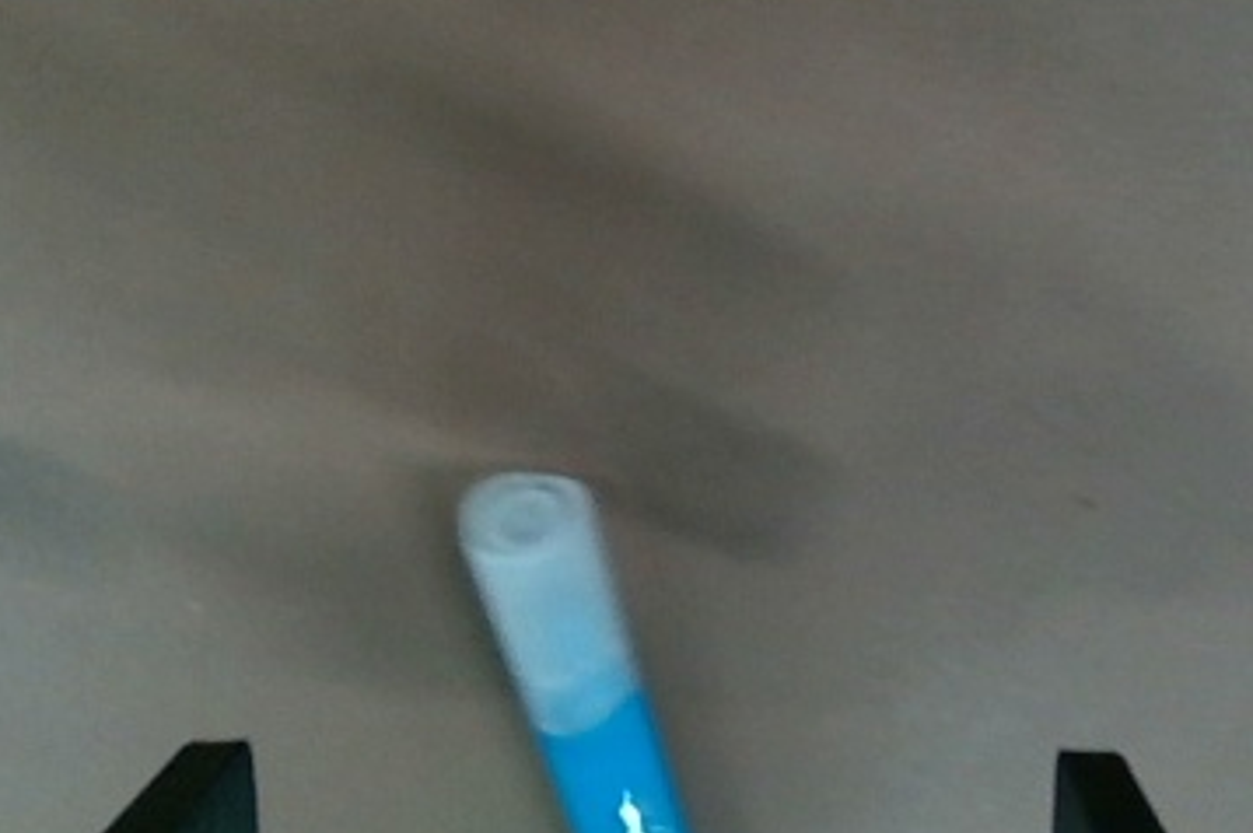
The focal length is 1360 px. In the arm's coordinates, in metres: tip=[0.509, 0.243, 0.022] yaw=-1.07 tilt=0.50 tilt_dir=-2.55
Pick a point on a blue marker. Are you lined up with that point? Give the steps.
Blue marker: pixel (530, 537)
Going straight down, the gripper lands at: (669, 620)
Gap right in the picture: about -0.016 m
Gap up in the picture: about 0.023 m
Picture right, in the arm's axes = (cos(yaw), sin(yaw)) = (cos(-1.07), sin(-1.07)) = (0.480, -0.877)
Picture up, in the arm's axes = (-sin(yaw), cos(yaw)) = (0.877, 0.480)
Move = gap right * picture right + gap up * picture up = -0.016 * (0.480, -0.877) + 0.023 * (0.877, 0.480) = (0.012, 0.025) m
Target = tip + move = (0.509, 0.243) + (0.012, 0.025) = (0.521, 0.268) m
Distance to move = sqrt(0.012^2 + 0.025^2) = 0.028 m
Lined up (within 0.02 m)? 0.028 >= 0.02, so no
